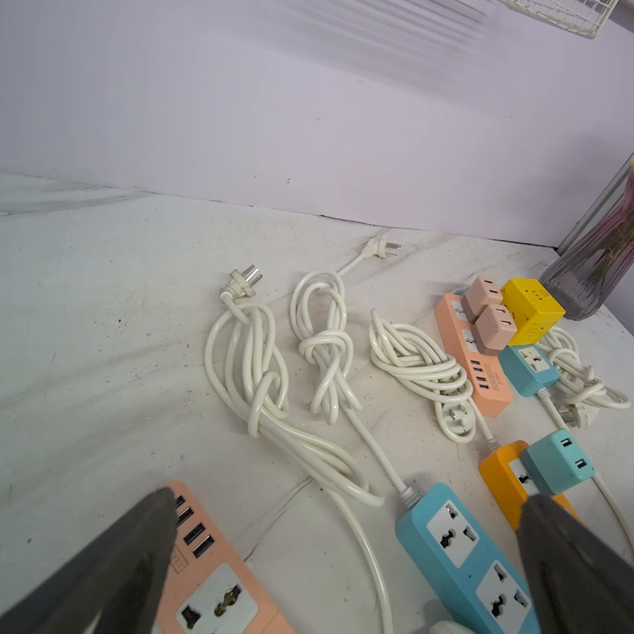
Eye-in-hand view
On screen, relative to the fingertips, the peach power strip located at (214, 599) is lower.
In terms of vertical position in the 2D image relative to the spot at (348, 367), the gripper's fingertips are further down.
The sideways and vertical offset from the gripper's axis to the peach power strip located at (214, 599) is 81mm to the left and 148mm down.
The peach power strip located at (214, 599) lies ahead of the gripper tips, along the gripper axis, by 53mm.
